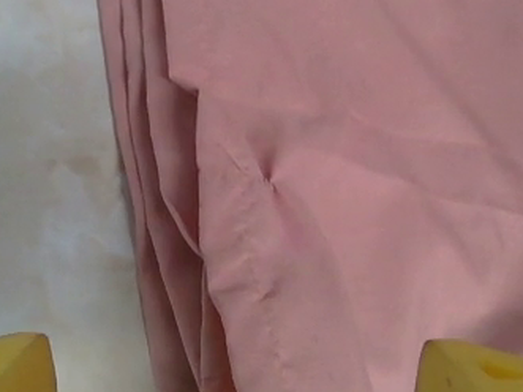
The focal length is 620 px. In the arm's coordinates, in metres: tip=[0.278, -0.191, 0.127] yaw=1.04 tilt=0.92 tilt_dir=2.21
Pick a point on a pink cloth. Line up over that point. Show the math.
Pink cloth: at (425, 45)
Going straight down, the gripper lands at: (60, 371)
Error right in the image ≈ 0.159 m
Error up in the image ≈ 0.152 m
Image right, in the arm's axes = (cos(yaw), sin(yaw)) = (cos(1.04), sin(1.04)) = (0.506, 0.862)
Image up, in the arm's axes = (-sin(yaw), cos(yaw)) = (-0.862, 0.506)
Move = error right * image right + error up * image up = 0.159 * (0.506, 0.862) + 0.152 * (-0.862, 0.506) = (-0.051, 0.214) m
Target = tip + move = (0.278, -0.191) + (-0.051, 0.214) = (0.227, 0.023) m
Length of the move = sqrt((-0.051)^2 + 0.214^2) = 0.220 m
Lined up before the move (within 0.02 m)? 0.220 >= 0.02, so no
